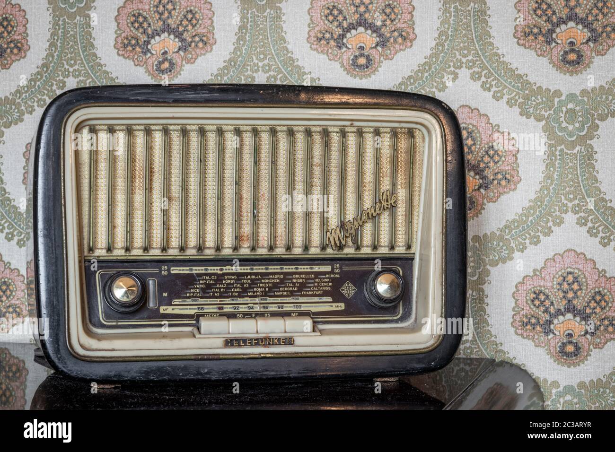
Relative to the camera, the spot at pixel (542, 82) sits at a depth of 706 mm.
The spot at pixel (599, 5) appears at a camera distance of 710 mm.
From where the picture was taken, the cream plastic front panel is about 580 mm away.
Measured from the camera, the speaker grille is 586 mm away.
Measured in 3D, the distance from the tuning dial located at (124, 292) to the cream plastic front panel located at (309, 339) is 134 mm.
